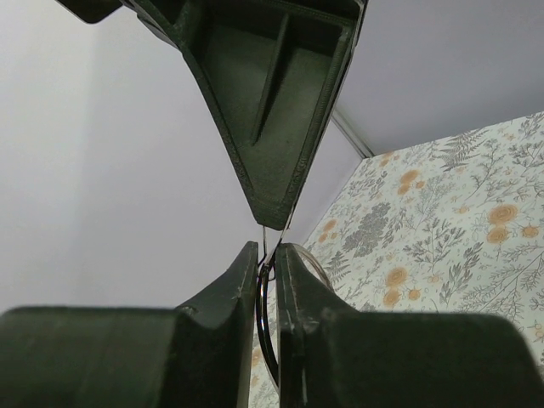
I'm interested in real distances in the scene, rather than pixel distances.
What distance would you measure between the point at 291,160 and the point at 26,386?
0.350 feet

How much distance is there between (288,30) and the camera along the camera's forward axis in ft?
0.38

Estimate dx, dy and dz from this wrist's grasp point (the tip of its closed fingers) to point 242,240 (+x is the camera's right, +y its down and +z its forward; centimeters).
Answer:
(-7.4, 6.1, 66.8)

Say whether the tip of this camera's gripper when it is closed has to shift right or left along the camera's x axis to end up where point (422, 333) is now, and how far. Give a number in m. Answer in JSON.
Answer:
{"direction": "right", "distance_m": 0.018}

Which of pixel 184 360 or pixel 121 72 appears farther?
pixel 121 72

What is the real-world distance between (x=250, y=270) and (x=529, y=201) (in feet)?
1.70

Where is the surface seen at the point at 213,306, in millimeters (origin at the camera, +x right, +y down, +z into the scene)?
(-14, 23, 77)

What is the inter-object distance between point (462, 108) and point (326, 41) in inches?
28.92

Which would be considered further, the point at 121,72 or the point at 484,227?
the point at 121,72

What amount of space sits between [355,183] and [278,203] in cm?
80.8

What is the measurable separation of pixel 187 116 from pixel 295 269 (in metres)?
0.73

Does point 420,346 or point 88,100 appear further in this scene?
point 88,100

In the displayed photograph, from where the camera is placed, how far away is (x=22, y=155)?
2.012 ft

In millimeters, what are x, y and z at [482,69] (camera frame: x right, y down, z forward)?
(404, -270, 633)

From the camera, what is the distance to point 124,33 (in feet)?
2.32

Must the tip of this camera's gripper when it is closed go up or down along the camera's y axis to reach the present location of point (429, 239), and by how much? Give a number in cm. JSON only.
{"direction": "down", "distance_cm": 3.3}

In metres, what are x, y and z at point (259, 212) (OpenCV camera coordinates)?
(-0.006, 0.002, 0.129)

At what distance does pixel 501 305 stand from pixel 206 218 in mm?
585

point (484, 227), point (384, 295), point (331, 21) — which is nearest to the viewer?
point (331, 21)

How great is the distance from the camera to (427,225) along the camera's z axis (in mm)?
580

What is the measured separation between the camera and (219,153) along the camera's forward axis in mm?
798

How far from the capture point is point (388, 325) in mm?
33

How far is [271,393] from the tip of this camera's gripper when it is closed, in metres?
0.51

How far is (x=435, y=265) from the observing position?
1.655 feet

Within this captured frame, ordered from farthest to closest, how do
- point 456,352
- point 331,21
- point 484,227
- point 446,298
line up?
point 484,227, point 446,298, point 331,21, point 456,352

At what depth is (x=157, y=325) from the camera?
32mm

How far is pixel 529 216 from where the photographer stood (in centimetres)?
44.9
